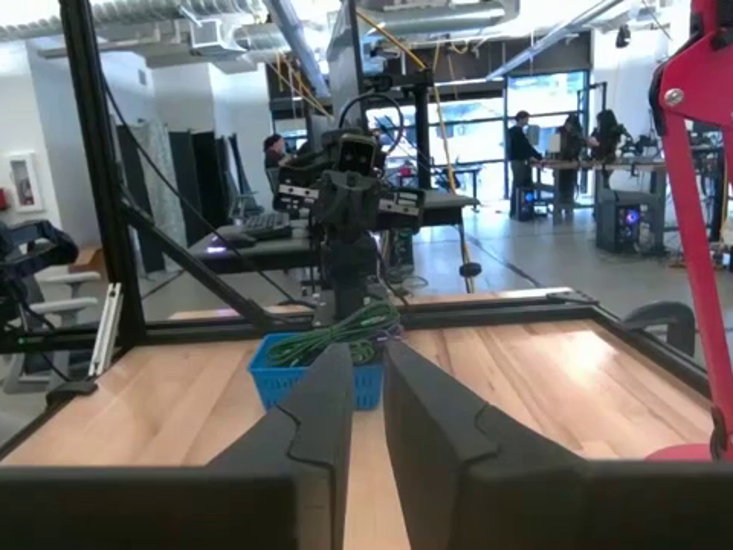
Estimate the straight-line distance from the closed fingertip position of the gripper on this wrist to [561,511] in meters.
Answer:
0.067

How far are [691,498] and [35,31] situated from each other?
4785 mm

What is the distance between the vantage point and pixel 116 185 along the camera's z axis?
0.723 metres

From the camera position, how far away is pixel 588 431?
1.578 feet

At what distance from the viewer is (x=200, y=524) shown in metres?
0.034

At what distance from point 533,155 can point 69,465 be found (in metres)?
5.478

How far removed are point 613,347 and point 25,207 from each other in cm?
499.2

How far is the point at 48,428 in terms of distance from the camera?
1.738 ft

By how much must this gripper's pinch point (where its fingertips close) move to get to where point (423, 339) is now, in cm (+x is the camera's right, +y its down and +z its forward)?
(8.1, 7.6, 62.8)

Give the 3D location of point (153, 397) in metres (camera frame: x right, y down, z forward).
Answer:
(-0.266, 0.153, 0.594)

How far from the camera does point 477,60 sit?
205.96 inches

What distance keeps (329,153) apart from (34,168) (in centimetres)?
467.0

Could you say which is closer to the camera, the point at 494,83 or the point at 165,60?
the point at 165,60

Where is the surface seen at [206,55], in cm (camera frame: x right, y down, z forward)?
(-146.5, -200.6, 441.1)

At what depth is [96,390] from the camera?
2.042ft

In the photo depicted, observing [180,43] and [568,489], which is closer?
[568,489]

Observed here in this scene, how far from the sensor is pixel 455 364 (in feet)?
2.120

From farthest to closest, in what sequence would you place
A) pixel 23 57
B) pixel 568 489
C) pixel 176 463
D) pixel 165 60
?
pixel 165 60, pixel 23 57, pixel 176 463, pixel 568 489

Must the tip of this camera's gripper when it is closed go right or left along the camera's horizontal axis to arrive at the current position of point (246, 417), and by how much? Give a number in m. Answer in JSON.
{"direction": "left", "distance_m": 0.134}

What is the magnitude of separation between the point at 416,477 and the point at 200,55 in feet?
16.322

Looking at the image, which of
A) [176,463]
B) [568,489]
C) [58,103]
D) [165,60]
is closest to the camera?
[568,489]

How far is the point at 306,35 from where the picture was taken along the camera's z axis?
3937 millimetres

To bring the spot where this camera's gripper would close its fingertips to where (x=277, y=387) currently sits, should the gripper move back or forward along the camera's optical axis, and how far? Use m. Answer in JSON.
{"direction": "forward", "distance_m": 0.410}

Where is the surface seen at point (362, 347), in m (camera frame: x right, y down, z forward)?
(-0.005, 0.077, 0.524)

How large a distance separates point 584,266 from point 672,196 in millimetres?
4634

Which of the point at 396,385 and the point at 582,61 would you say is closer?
the point at 396,385

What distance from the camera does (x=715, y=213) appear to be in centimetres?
457.8
